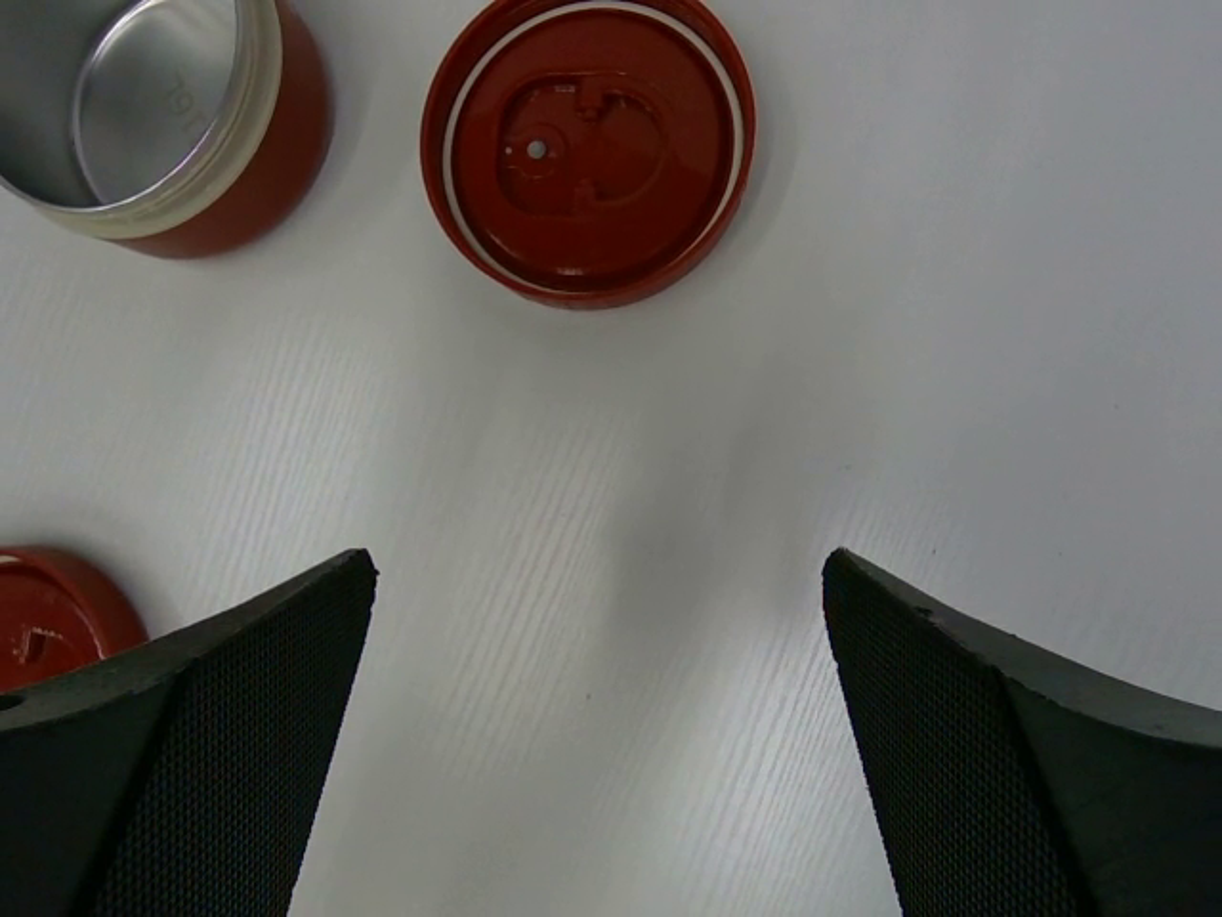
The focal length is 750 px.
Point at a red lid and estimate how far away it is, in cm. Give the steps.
Pixel: (587, 144)
Opposite edges: (422, 154), (751, 154)
Span in the image = 751 - 422 = 329 px
Actual span ≈ 11.7 cm
Depth = focal length · actual span / span in the image = 750 · 11.7 / 329 = 26.7 cm
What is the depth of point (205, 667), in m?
0.089
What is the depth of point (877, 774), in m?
0.122
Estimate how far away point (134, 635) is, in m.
0.290
